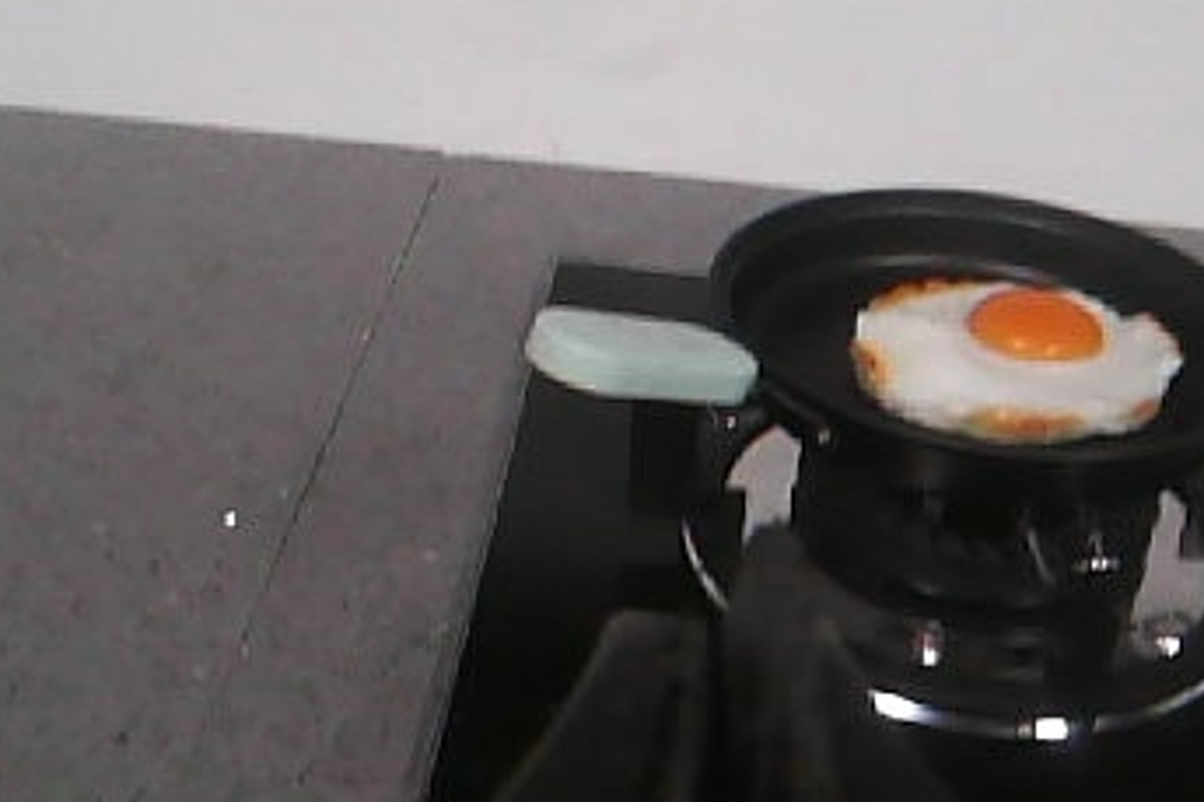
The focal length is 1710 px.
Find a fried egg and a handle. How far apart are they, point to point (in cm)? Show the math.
Fried egg: at (971, 355), depth ~ 50.0 cm
Handle: at (621, 355), depth ~ 40.3 cm
Gap across the image ~ 9.6 cm
Depth gap = 50.0 - 40.3 = 9.7 cm
Distance = sqrt(gap across the image**2 + depth gap**2) = sqrt(9.6**2 + 9.7**2) = 13.6 cm
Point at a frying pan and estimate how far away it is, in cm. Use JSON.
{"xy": [810, 264], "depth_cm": 54.9}
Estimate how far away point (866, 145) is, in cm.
76.8
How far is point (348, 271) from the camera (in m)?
0.67
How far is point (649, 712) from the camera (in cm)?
10.4
